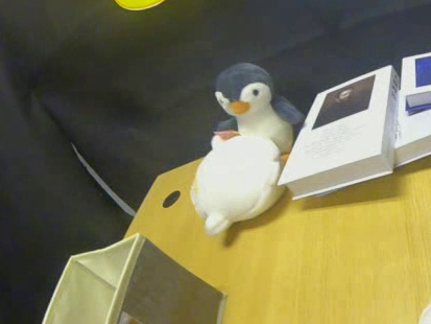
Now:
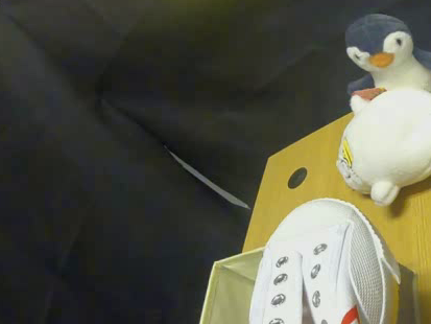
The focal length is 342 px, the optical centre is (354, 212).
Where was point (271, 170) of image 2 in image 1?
[156, 188]
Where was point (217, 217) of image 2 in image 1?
[105, 221]
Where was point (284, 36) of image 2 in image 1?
[187, 66]
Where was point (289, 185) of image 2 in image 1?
[164, 204]
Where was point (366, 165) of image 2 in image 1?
[205, 198]
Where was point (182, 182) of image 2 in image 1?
[81, 184]
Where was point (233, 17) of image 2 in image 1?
[149, 42]
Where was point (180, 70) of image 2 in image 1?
[98, 81]
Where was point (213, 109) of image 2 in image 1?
[118, 122]
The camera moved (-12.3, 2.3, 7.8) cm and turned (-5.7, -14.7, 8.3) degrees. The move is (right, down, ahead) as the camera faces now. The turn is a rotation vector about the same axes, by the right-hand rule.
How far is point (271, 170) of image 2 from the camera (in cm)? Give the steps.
Same point in image 1: (156, 188)
Lens distortion: too large to triangulate
Depth ≈ 84.2 cm
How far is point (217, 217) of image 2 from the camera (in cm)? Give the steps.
Same point in image 1: (105, 221)
Lens distortion: too large to triangulate
Depth ≈ 106.3 cm
